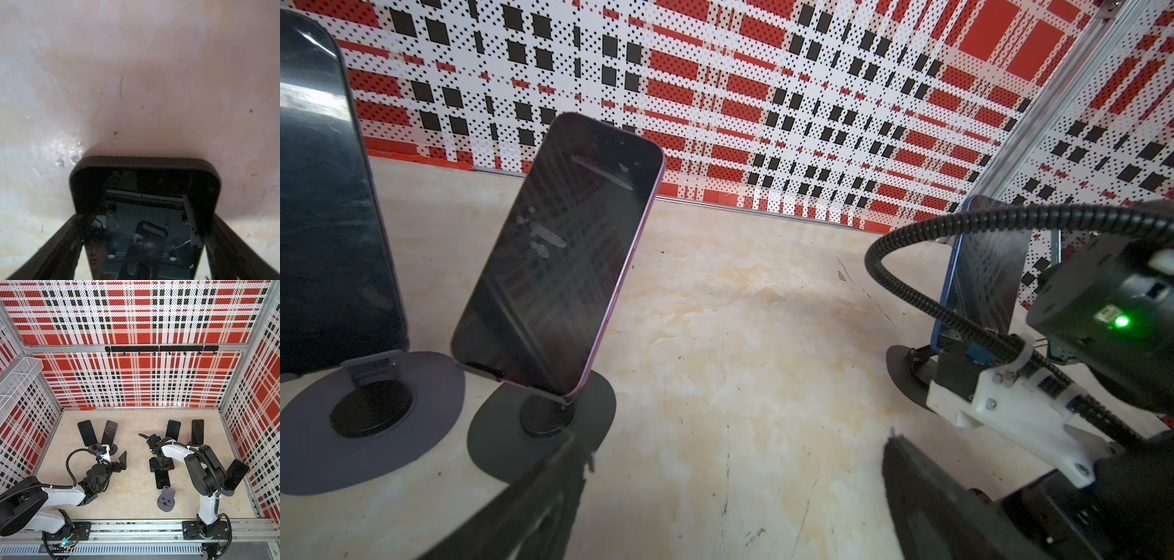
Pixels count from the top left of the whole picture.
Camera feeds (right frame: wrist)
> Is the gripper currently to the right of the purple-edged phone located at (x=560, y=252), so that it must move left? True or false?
true
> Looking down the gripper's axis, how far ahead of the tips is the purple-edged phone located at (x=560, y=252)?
0.104 meters
